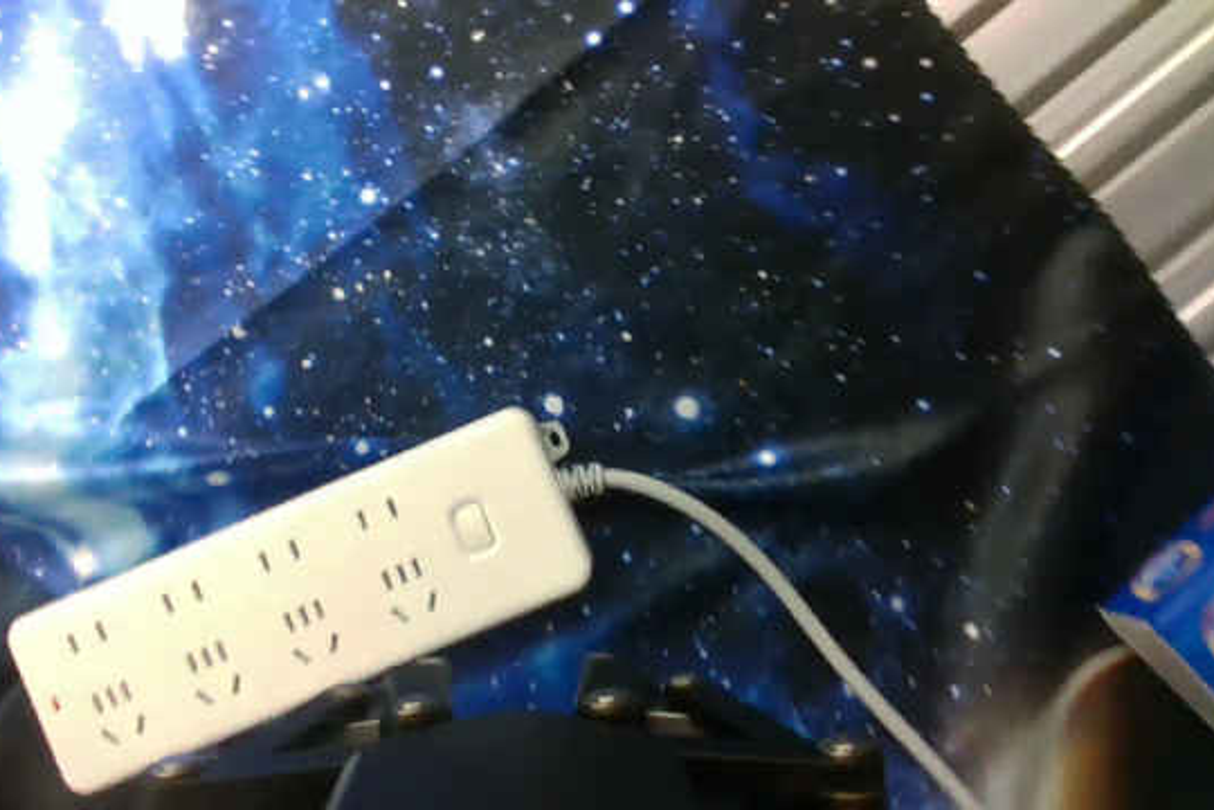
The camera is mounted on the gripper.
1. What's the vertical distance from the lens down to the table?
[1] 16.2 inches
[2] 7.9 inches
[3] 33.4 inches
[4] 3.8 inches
[1] 16.2 inches
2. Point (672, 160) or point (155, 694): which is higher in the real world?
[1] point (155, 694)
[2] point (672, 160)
[1] point (155, 694)
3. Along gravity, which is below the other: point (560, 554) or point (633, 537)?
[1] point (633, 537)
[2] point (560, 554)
[1] point (633, 537)
